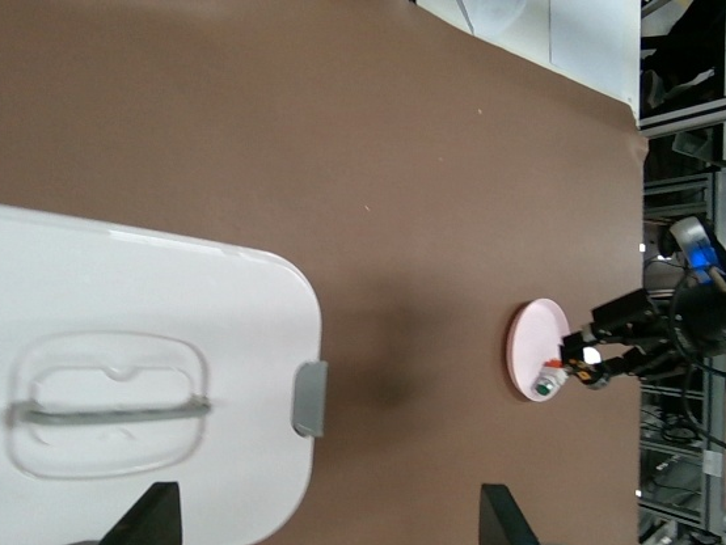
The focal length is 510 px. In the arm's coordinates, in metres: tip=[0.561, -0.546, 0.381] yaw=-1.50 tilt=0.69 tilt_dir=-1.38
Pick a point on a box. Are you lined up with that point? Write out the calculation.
Box: pixel (110, 393)
Spot straight below the gripper: (133, 413)
Offset right in the image ≈ -0.013 m
Offset up in the image ≈ 0.014 m
Image right, in the arm's axes = (cos(yaw), sin(yaw)) = (cos(-1.50), sin(-1.50)) = (0.071, -0.997)
Image up, in the arm's axes = (-sin(yaw), cos(yaw)) = (0.997, 0.071)
Move = offset right * image right + offset up * image up = -0.013 * (0.071, -0.997) + 0.014 * (0.997, 0.071) = (0.013, 0.014) m
Goal = tip + move = (0.561, -0.546) + (0.013, 0.014) = (0.574, -0.532) m
Length of the move = sqrt(0.013^2 + 0.014^2) = 0.019 m
Lined up (within 0.02 m)? 0.019 < 0.02, so yes
